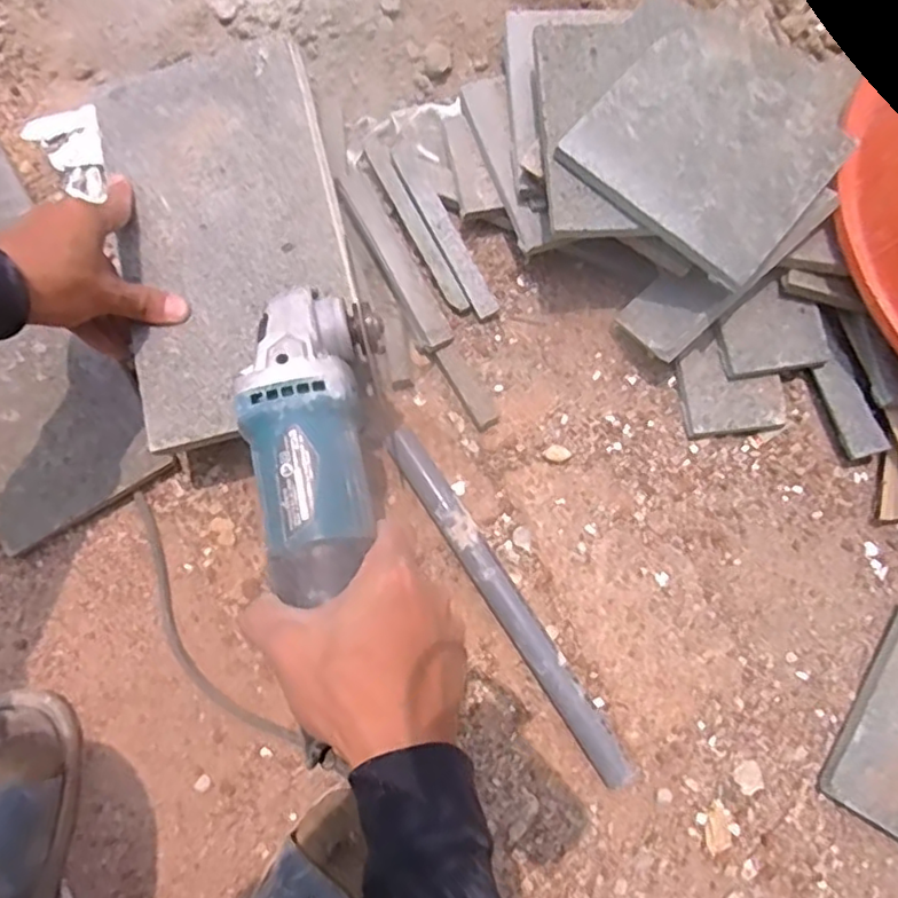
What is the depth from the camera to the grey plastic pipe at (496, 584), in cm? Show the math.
Edges: (393, 429), (625, 786)
Actual span parallel to the image plane ≈ 28.7 cm
Span in pixels = sqrt((625 - 393)^2 + (786 - 429)^2) = 426 px
Focal length ≈ 710 px
Depth = focal length * actual span / span in pixels = 710 * 28.7 / 426 = 47.8 cm
